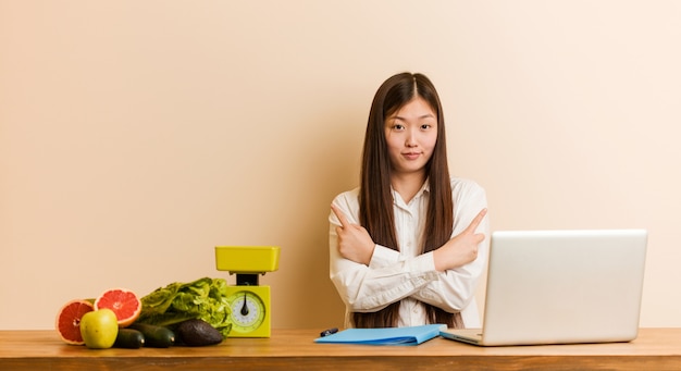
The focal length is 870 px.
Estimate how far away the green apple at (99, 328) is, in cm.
204.9
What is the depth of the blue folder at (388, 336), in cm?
218.0
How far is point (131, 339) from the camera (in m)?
2.064
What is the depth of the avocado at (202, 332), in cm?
210.5
